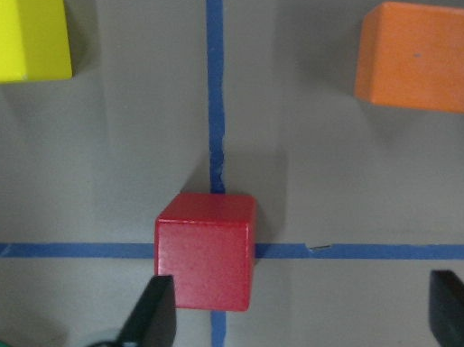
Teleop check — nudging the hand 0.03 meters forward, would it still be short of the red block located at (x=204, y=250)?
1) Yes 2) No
1) Yes
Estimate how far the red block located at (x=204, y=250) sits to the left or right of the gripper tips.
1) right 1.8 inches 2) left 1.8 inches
2) left 1.8 inches
